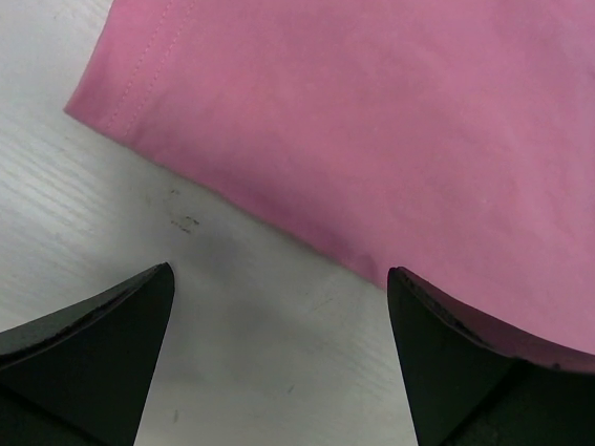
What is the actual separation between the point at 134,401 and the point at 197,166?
0.076 metres

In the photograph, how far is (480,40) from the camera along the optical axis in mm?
154

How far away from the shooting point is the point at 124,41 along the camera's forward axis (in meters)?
0.130

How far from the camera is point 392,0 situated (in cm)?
14.4

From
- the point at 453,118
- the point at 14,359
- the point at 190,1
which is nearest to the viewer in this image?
the point at 14,359

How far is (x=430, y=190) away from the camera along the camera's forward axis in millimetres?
164

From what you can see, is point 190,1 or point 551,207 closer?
point 190,1

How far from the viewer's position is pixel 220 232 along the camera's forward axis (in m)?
0.151

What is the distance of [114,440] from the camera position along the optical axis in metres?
0.101

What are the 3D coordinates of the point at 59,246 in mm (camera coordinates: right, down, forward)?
(-82, 8, 140)

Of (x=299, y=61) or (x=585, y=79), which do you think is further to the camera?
(x=585, y=79)

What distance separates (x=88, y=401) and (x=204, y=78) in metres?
0.101

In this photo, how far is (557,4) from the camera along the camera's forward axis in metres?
0.157

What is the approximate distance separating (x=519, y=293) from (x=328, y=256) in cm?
9.2

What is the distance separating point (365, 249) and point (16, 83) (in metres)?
0.132

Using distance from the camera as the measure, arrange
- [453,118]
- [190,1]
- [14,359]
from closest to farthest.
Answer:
1. [14,359]
2. [190,1]
3. [453,118]

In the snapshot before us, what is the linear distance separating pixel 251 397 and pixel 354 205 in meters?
0.089

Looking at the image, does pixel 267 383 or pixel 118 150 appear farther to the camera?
pixel 267 383

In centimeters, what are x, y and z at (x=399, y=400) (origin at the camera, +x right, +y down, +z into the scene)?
(4.6, 8.0, 18.5)

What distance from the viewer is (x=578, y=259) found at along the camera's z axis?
18.6cm

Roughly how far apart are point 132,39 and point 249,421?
151 millimetres

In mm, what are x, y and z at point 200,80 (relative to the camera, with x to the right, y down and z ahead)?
(-32, -48, 137)

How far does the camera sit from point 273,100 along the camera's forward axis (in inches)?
5.65
